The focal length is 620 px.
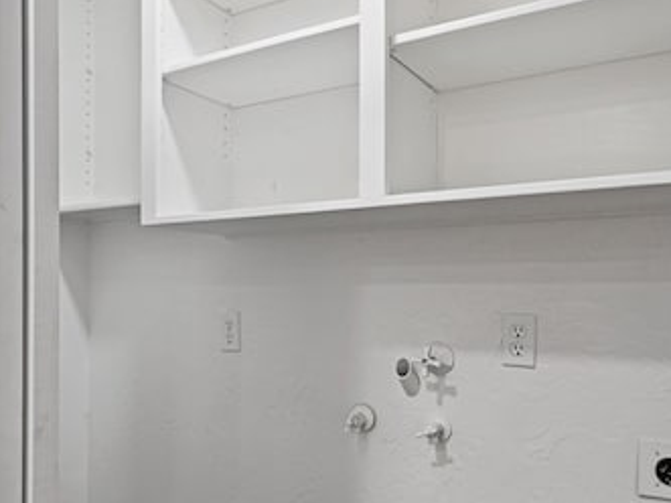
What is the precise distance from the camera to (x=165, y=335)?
79.3 inches

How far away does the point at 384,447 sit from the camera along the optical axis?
160cm

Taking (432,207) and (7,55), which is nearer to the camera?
(7,55)

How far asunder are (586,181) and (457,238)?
473 mm

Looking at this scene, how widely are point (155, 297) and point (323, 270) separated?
2.15 feet

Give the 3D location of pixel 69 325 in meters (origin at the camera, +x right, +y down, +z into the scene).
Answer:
(-0.94, 0.27, 2.18)

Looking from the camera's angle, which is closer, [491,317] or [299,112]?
[491,317]

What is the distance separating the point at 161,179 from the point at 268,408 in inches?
28.4

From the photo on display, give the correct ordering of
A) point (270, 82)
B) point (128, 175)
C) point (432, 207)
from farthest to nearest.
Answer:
point (128, 175) → point (270, 82) → point (432, 207)

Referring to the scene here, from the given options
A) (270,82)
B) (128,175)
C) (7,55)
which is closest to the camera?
(7,55)

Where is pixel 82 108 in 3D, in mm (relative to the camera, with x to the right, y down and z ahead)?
(-897, -501, 2222)

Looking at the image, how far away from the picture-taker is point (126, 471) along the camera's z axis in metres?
2.07

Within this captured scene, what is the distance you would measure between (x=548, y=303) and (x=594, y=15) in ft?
1.99

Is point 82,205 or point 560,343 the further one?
point 82,205

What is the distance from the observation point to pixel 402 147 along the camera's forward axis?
138 cm

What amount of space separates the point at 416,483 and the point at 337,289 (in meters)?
0.55

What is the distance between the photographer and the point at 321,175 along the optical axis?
68.0 inches

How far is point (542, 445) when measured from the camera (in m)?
1.39

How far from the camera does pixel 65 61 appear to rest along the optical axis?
7.20 feet

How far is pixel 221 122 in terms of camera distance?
72.9 inches

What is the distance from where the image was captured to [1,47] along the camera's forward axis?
77cm

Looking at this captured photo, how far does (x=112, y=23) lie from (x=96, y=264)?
2.78ft

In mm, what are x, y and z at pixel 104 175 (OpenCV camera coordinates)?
(-809, -262, 2185)
